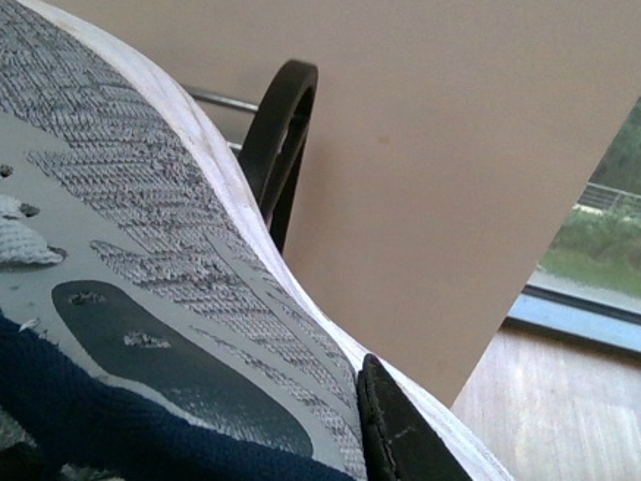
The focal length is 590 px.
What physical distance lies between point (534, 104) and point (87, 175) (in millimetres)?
397

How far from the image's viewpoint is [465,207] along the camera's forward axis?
19.56 inches

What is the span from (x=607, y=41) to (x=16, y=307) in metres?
0.425

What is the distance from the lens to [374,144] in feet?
1.572

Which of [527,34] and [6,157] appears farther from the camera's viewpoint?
[527,34]

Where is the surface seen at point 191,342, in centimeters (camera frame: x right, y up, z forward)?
(-1.7, -1.4, 7.8)

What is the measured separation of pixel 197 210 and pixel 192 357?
0.143 feet

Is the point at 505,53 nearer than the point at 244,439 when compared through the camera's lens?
No

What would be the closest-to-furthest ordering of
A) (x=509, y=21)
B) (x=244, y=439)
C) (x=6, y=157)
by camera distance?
(x=244, y=439)
(x=6, y=157)
(x=509, y=21)

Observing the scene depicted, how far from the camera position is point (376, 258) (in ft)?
1.802

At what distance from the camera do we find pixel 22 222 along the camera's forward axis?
0.085 meters

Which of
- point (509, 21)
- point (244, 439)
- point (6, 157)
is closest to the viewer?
point (244, 439)

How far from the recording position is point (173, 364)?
2.77 inches

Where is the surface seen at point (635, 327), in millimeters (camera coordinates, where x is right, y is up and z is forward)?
(810, -225, 1517)

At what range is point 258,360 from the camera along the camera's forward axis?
0.271ft

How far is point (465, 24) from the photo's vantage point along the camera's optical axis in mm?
410

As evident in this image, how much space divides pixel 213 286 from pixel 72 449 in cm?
3.5

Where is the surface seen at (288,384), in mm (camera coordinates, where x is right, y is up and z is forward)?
(-5, -20, 81)

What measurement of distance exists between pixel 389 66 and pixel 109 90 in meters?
0.341

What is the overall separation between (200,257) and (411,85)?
37.5cm

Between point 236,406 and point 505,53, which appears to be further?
point 505,53

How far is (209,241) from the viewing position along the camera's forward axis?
0.344 feet

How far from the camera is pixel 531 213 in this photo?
487mm
